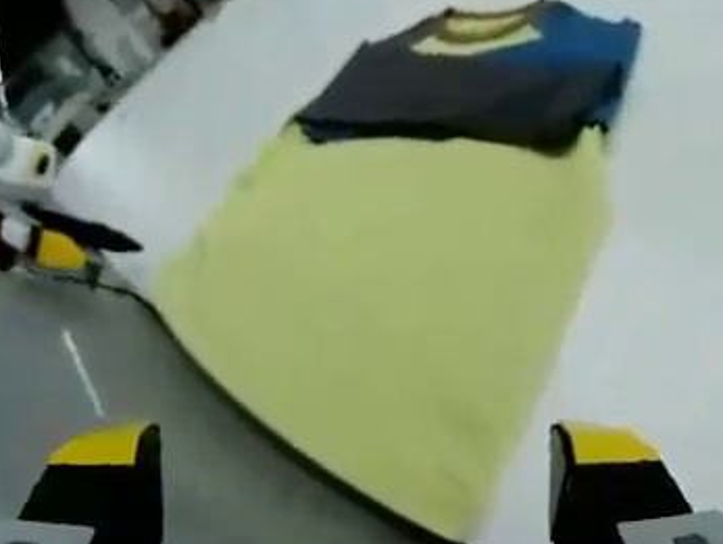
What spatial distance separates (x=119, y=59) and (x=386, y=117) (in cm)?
575.6

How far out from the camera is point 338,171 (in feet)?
1.205

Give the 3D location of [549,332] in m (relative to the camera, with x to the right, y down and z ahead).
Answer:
(0.089, 0.030, 0.197)

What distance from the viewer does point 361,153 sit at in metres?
0.366

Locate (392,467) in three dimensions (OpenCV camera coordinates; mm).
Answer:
(15, 95, 199)

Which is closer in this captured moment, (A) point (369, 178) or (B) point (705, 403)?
(B) point (705, 403)

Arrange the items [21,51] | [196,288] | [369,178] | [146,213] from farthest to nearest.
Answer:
1. [21,51]
2. [146,213]
3. [196,288]
4. [369,178]

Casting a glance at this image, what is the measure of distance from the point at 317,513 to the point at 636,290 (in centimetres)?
19.6

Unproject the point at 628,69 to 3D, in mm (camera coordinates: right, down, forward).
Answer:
(198, -144, 258)

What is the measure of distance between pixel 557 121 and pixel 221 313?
28.2 centimetres

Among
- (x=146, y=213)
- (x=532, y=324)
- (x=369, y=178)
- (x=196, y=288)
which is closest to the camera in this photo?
(x=532, y=324)

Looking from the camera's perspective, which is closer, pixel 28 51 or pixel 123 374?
pixel 123 374

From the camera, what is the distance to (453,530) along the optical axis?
0.543 ft

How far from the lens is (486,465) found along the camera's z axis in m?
0.177

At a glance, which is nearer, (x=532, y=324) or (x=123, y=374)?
(x=532, y=324)

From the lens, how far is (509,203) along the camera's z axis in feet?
0.834

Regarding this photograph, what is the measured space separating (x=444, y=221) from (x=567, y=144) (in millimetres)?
95

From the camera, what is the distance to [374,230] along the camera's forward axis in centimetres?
30.4

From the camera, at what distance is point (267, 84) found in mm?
609

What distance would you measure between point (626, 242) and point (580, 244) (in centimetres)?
2.6

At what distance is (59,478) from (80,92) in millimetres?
6030

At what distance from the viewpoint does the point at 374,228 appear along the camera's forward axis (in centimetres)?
30.5

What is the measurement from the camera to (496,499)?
167 millimetres
